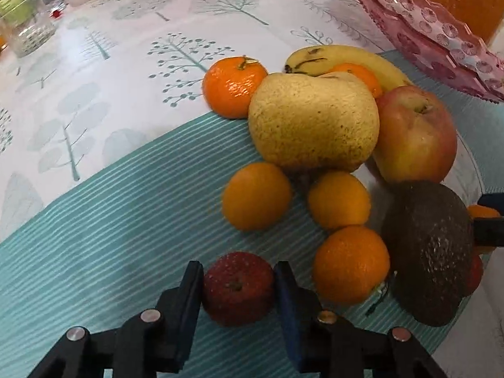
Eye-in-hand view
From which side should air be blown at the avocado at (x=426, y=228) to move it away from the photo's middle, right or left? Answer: Left.
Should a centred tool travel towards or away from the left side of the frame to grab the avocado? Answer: Away from.
